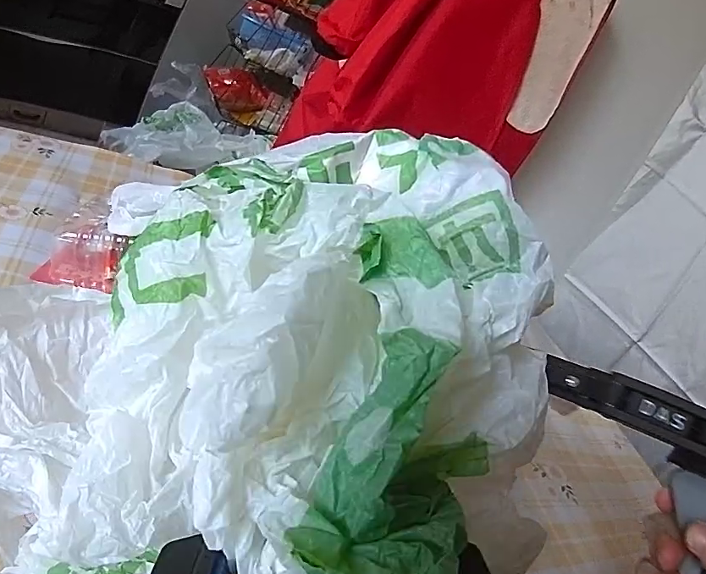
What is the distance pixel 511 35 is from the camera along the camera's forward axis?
0.65 meters

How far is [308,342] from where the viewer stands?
87 millimetres

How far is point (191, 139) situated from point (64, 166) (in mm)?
761

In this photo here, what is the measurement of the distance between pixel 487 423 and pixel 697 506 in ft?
0.64

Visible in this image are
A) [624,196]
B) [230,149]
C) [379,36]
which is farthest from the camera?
[230,149]

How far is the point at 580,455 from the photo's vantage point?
1.885 ft

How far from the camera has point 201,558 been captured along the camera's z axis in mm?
80

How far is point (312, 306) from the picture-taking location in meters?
0.09

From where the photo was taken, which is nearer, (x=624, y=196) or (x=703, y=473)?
(x=703, y=473)

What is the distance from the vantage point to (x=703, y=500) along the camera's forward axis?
7.85 inches

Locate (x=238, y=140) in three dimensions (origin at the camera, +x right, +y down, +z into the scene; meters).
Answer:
(-0.293, -0.389, 1.312)

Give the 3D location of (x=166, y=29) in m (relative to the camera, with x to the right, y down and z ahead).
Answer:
(-0.667, -0.990, 1.695)

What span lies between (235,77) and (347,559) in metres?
1.60

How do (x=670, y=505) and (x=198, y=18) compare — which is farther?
(x=198, y=18)

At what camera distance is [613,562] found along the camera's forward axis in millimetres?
426

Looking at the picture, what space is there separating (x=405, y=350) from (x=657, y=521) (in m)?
0.24

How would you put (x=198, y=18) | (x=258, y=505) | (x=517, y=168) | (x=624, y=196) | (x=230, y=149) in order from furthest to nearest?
(x=198, y=18) → (x=230, y=149) → (x=624, y=196) → (x=517, y=168) → (x=258, y=505)

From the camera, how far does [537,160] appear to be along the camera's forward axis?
0.82m

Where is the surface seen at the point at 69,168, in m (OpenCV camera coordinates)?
(-0.316, -0.145, 0.521)

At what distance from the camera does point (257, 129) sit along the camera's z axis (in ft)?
4.75

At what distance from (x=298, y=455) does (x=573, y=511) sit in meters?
0.49

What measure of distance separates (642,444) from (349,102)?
813mm

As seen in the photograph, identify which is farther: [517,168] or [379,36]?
[517,168]
